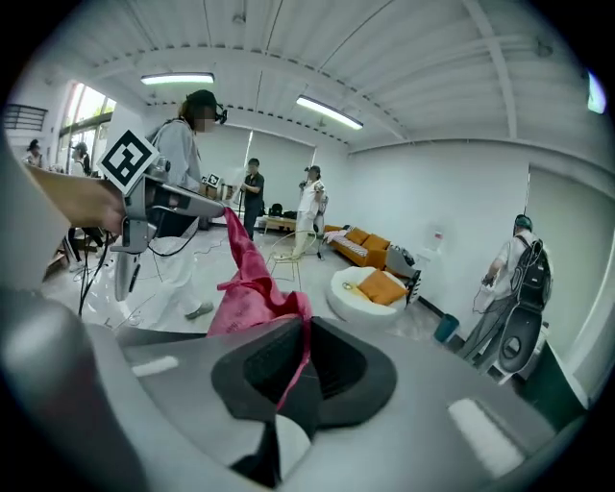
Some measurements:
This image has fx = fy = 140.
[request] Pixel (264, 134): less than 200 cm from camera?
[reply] No.
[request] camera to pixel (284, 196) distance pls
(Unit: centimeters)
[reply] 392.6 cm.
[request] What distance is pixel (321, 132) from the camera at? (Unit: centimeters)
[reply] 332.1 cm.
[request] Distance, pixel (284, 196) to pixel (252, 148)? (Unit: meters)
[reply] 1.533 m.
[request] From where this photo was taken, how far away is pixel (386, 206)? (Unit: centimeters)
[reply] 284.0 cm.
